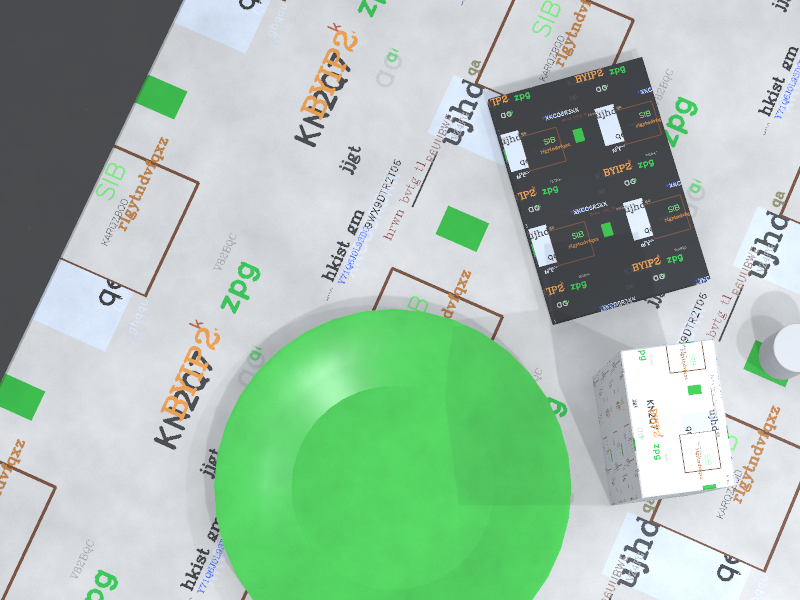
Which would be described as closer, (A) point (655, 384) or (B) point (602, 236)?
(A) point (655, 384)

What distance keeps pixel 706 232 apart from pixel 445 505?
0.279 meters

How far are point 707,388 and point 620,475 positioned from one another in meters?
0.115

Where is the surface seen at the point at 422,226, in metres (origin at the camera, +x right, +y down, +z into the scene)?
(0.017, -0.054, 1.348)

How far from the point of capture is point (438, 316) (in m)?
1.315

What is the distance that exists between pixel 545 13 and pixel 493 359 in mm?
267

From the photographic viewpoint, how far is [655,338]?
4.384ft

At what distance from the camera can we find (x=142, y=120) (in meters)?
1.360

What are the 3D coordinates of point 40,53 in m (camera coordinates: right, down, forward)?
(-0.450, -0.309, 2.287)

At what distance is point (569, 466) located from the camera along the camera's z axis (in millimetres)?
1300

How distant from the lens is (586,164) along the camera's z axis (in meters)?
1.339

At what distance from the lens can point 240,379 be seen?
4.371 feet

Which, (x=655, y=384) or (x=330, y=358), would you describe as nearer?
(x=655, y=384)

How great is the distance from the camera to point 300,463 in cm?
132.0

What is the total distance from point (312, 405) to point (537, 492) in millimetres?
174

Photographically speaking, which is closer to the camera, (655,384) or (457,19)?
(655,384)

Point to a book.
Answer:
[598, 190]

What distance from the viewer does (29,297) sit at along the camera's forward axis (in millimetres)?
2244
